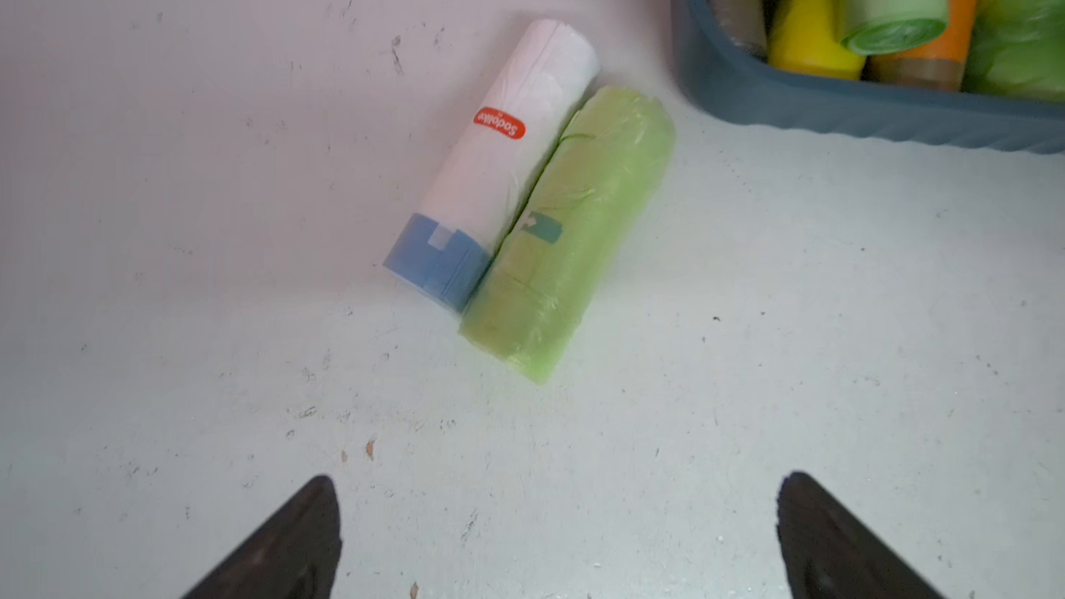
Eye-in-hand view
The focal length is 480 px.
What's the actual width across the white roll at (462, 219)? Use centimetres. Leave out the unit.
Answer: 4.1
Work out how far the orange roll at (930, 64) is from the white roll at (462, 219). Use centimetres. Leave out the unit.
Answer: 24.6
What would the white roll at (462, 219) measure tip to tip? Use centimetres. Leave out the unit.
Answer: 14.4
